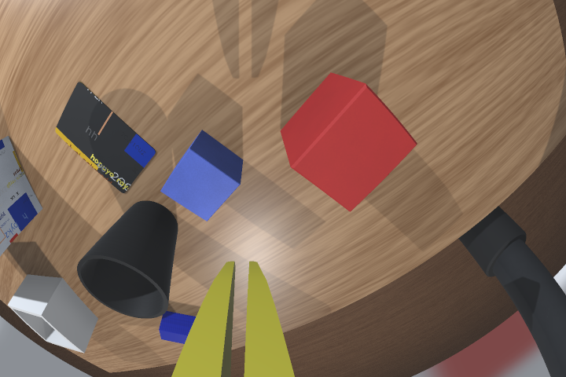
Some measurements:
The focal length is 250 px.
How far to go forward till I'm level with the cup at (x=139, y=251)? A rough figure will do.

That'd be 14 millimetres.

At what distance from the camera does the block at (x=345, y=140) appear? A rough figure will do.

Looks like 111 millimetres.

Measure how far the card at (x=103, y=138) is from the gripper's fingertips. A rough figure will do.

Around 143 millimetres, I'd say.

